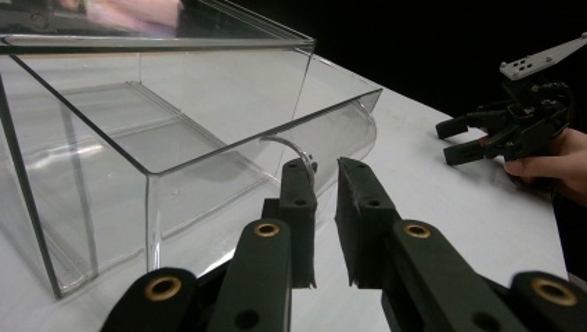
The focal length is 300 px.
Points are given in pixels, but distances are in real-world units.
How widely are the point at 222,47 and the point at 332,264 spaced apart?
0.14 m

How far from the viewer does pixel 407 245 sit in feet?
0.21

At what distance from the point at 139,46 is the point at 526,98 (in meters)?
0.40

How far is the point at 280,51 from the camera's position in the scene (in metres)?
0.17

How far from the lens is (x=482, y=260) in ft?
0.78

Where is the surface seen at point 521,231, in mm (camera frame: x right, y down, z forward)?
(223, 64, 292)

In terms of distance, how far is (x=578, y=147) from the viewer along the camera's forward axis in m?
0.34

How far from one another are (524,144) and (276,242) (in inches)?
14.55

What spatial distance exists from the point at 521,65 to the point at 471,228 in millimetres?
208

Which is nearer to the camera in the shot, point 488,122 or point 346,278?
point 346,278

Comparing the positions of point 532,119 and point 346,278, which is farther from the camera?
point 532,119

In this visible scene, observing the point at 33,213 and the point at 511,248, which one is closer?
the point at 33,213

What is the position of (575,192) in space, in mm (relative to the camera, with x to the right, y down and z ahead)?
(336, 32, 356)

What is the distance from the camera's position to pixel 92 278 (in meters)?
0.14

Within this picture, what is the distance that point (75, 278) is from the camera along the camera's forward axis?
13.9cm

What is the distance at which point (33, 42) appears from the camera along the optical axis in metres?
0.08

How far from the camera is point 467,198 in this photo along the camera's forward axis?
0.32 meters
